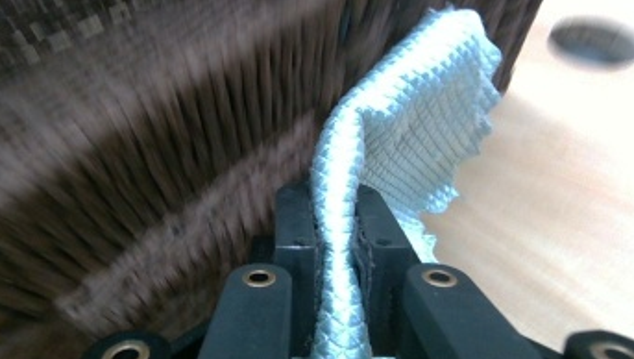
Question: In this image, is pixel (361, 139) over 50 mm away from the camera?
Answer: yes

Question: whether pixel (315, 213) is farther from the viewer than pixel (429, 206)
Answer: no

Question: distance from camera to pixel (603, 84)? Use millimeters.
Answer: The camera is 254 mm from pixel (603, 84).

